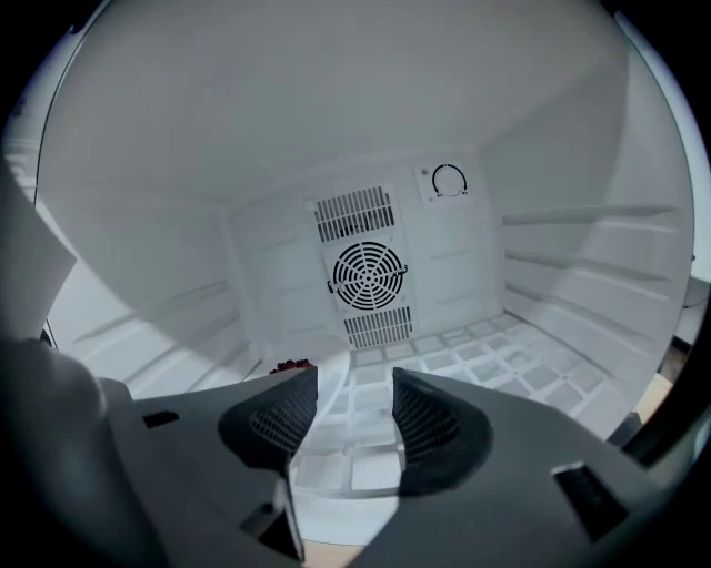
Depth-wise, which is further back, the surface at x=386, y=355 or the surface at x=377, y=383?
surface at x=386, y=355

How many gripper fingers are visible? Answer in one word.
Two

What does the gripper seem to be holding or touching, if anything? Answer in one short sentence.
It seems to be touching a smooth white object with a curved edge, partly hidden by the left finger.

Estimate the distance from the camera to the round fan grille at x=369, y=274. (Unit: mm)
190

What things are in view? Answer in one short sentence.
The inside of a white fridge-like compartment with a round fan grille, slotted vents, a round fitting, side ridges and a white grid shelf, plus a dark-tipped gripper, a curved white object and something small and red.

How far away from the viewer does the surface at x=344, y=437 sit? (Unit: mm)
93

